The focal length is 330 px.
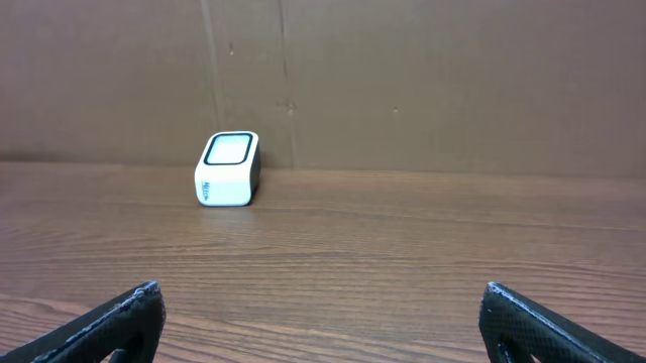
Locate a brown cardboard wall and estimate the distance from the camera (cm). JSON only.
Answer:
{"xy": [405, 82], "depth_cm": 57.0}

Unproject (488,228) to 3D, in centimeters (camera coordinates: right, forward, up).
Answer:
(23.2, 45.1, -6.7)

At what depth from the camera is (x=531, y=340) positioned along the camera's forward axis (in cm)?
7.3

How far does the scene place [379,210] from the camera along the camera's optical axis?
508mm

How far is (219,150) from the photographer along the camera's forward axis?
558 mm

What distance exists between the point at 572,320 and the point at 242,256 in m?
0.36

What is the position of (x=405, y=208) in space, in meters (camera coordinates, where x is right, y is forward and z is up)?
(0.133, 0.512, -0.044)

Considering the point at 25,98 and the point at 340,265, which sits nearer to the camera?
the point at 340,265

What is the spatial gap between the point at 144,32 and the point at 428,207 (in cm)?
60.6

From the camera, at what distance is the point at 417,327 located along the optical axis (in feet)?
1.01

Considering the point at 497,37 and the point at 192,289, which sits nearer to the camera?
the point at 192,289

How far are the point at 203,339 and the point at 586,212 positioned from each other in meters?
0.54

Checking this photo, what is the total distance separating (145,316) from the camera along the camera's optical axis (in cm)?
8.6

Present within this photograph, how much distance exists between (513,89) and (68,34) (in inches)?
33.25

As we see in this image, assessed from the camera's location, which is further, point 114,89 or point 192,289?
point 114,89

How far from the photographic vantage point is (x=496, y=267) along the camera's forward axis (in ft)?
1.24

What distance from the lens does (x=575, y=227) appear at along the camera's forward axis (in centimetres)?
44.5

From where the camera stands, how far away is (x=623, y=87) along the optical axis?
0.51 metres
